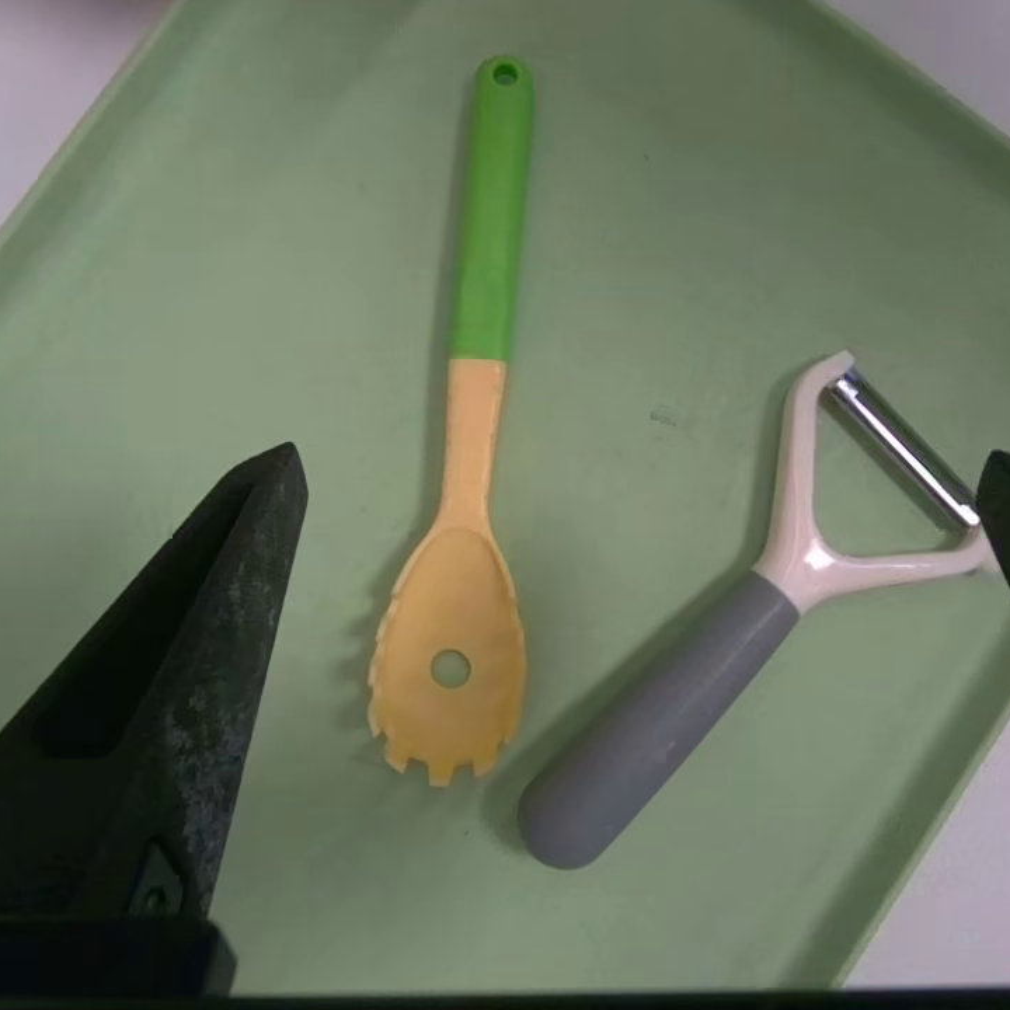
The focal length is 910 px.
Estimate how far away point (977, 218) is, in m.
0.241
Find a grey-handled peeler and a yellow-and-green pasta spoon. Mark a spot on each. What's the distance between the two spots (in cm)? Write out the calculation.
Grey-handled peeler: at (723, 633), depth ≈ 21.6 cm
Yellow-and-green pasta spoon: at (473, 462), depth ≈ 21.6 cm
Difference across the image ≈ 7.2 cm
Depth difference = 21.6 − 21.6 = 0.0 cm
Distance = √(difference across the image² + depth difference²) = √(7.2² + 0.0²) = 7.2 cm
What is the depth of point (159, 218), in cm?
22.5
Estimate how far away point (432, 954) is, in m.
0.224
